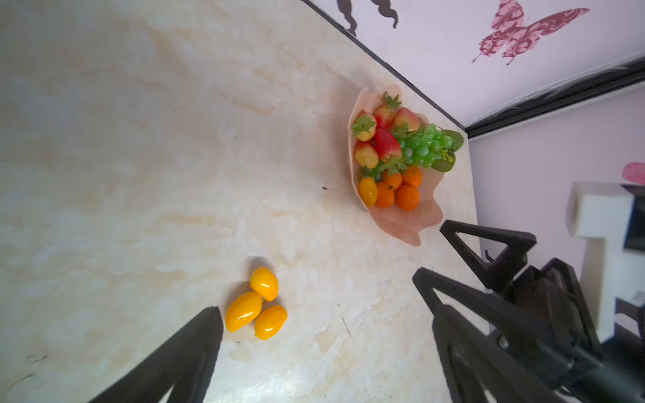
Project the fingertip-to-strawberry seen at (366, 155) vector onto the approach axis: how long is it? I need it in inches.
Around 10.7 inches.
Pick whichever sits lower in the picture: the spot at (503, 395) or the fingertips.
The spot at (503, 395).
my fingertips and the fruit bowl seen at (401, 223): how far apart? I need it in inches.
Around 12.7 inches.
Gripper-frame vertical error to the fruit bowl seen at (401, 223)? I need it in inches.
Down: 5.1 inches.
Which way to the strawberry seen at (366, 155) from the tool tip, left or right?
Right.
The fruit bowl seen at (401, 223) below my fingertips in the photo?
No.
